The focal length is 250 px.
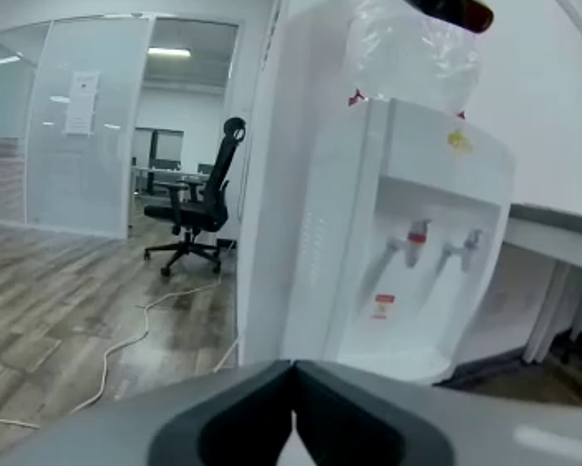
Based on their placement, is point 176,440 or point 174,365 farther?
point 174,365

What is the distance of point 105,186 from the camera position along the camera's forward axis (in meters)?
2.08

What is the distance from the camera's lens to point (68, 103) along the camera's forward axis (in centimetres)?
178.7

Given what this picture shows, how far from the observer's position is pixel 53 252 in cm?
151.0

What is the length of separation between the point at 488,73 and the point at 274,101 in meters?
0.71

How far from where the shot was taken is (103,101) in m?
1.89

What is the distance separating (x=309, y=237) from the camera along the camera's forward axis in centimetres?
49.1

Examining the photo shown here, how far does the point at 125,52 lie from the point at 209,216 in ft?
6.40

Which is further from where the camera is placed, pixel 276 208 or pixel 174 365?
pixel 174 365

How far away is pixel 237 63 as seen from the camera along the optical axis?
2.14 metres

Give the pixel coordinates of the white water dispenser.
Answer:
[415,246]

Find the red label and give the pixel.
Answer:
(385, 305)

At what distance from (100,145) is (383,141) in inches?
105.75

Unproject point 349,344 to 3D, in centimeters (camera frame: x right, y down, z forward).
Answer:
(9.2, 17.5, 36.8)

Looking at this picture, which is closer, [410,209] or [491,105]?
[410,209]

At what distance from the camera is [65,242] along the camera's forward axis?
1763mm

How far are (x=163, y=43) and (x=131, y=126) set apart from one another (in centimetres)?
125.8

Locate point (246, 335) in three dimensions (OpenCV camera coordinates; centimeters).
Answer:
(-11.9, 27.5, 62.9)

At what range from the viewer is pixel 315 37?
1.631 ft
